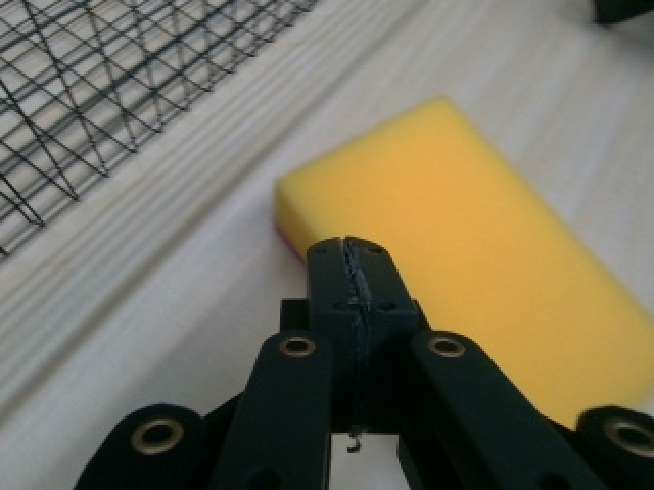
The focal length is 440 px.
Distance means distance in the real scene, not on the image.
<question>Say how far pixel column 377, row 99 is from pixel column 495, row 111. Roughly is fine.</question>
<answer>53 millimeters</answer>
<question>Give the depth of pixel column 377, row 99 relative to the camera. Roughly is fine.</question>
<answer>189 millimeters</answer>
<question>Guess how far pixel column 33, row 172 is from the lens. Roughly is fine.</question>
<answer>148 millimeters</answer>
